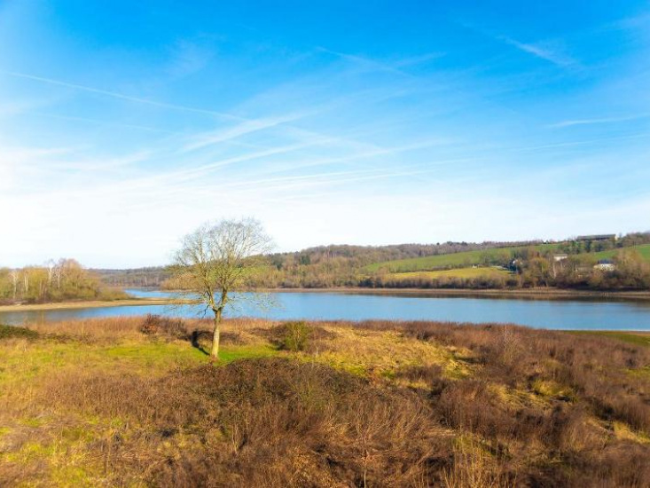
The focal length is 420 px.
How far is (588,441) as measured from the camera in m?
8.09

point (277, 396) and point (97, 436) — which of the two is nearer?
point (97, 436)

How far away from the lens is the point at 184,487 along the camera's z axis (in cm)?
550

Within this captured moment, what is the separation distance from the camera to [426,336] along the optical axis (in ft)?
74.9

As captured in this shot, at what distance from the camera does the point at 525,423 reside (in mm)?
8876

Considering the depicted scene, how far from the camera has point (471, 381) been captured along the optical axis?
1253 centimetres

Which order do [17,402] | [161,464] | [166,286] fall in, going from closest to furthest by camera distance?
[161,464] → [17,402] → [166,286]

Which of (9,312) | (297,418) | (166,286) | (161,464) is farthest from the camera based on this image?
(9,312)

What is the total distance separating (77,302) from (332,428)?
82146 millimetres

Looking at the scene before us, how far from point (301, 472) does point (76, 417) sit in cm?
504

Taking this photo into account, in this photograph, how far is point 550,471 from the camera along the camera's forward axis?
6518mm

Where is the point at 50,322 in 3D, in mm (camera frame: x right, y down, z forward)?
(-17566, 5042, 26939)

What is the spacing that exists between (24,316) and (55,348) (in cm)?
4193

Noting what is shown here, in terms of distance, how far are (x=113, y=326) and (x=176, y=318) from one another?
5.16m

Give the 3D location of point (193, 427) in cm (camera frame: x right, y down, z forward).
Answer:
(-246, 344, 786)

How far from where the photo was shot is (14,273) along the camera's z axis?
7705cm

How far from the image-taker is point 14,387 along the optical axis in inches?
406

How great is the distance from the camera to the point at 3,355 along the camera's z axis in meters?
15.3

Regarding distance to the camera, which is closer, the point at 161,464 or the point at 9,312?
the point at 161,464

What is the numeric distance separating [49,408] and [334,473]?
6430 mm

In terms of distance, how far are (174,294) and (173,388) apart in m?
8.51

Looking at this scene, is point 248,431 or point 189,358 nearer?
point 248,431

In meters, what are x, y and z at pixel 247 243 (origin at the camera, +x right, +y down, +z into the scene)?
(-3.21, 0.00, 17.48)
